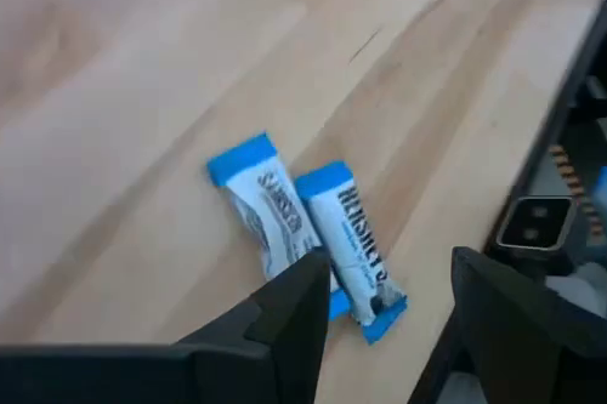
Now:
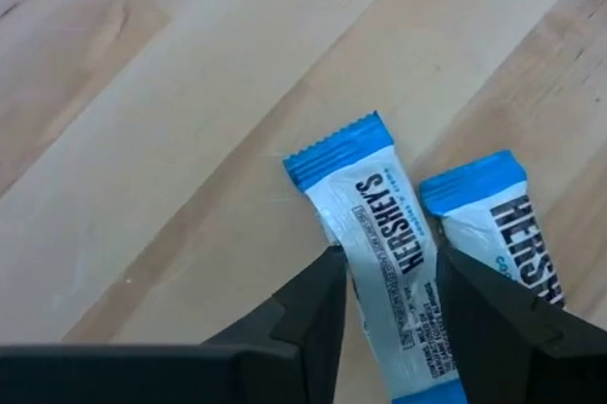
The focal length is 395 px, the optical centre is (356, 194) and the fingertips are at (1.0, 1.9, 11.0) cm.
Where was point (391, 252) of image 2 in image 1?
[285, 220]
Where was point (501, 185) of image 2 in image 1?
[340, 180]
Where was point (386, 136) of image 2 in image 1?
[273, 149]
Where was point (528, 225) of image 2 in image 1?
[356, 203]
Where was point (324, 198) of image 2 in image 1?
[238, 186]
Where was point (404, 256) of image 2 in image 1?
[292, 223]
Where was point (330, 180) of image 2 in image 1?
[241, 175]
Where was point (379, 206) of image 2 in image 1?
[274, 192]
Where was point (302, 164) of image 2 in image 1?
[220, 165]
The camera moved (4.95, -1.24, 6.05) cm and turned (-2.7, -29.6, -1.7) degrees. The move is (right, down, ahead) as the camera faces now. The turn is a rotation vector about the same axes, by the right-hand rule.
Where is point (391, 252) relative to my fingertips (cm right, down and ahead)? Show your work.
Match in image 1: (285, 220)
Lens distortion: small
Corrected for the turn = (285, 220) rotated by (2.7, 29.6, 1.7) degrees = (495, 203)
Shift in x = 495 − 391 = 104 px
Pixels from centre = 495 − 356 = 139 px
Depth = (focal length × move right − pixels from centre × move ahead) ÷ shift = (395 × 4.95 − 139 × 6.05) ÷ 104 = (1955.25 − 840.95) ÷ 104 = 1114.3 ÷ 104 = 10.7 cm
Right of the camera = (x − centre x) × depth ÷ focal length = (391 − 356) × 10.7 ÷ 395 = 0.9 cm
Down from the camera = (y − centre y) × depth ÷ focal length = (252 − 194) × 10.7 ÷ 395 = 1.6 cm
From the fingertips = (right, down, depth) − fingertips = (0.9, 1.6, 10.7) − (1.0, 1.9, 11.0) = (-0.1, -0.3, -0.3) cm
Would the fingertips close on that exact spot? yes
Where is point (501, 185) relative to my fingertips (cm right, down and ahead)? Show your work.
Match in image 1: (340, 180)
Lens distortion: small
Corrected for the turn = (340, 180) rotated by (2.7, 29.6, 1.7) degrees = (561, 161)
Shift in x = 561 − 501 = 60 px
Pixels from centre = 561 − 356 = 205 px
Depth = (focal length × move right − pixels from centre × move ahead) ÷ shift = (395 × 4.95 − 205 × 6.05) ÷ 60 = (1955.25 − 1240.25) ÷ 60 = 715 ÷ 60 = 11.9 cm
Right of the camera = (x − centre x) × depth ÷ focal length = (501 − 356) × 11.9 ÷ 395 = 4.4 cm
Down from the camera = (y − centre y) × depth ÷ focal length = (185 − 194) × 11.9 ÷ 395 = -0.3 cm
From the fingertips = (right, down, depth) − fingertips = (4.4, -0.3, 11.9) − (1.0, 1.9, 11.0) = (3.4, -2.2, 0.9) cm
Would the fingertips close on that exact spot? no
